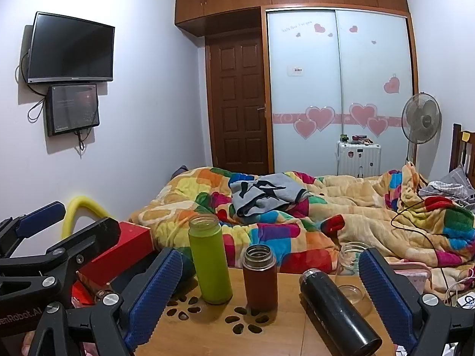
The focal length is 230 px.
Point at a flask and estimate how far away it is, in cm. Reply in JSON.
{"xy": [260, 276], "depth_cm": 38.1}
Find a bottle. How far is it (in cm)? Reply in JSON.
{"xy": [210, 259], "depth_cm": 39.8}
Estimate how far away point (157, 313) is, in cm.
8.4
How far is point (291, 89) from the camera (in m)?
2.22
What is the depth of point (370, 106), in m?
2.11
